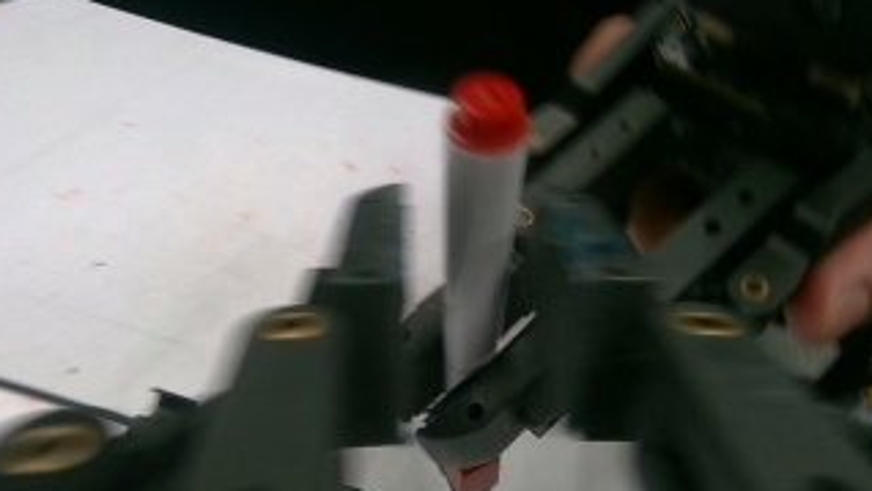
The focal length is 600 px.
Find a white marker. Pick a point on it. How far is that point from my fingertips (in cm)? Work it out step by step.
Where the fingertips would meet: pixel (462, 249), depth ≈ 10.8 cm
White marker: pixel (486, 130), depth ≈ 8.5 cm
Forward = object depth − fingertip depth = 8.5 − 10.8 = -2.3 cm
Right of the fingertips ≈ 0.2 cm
Down from the fingertips ≈ -1.6 cm
Distance = √(forward² + right² + down²) = √((-2.3)² + 0.2² + (-1.6)²) = 2.8 cm
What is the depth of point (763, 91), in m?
0.135
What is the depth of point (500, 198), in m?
0.092
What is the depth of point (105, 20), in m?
0.435
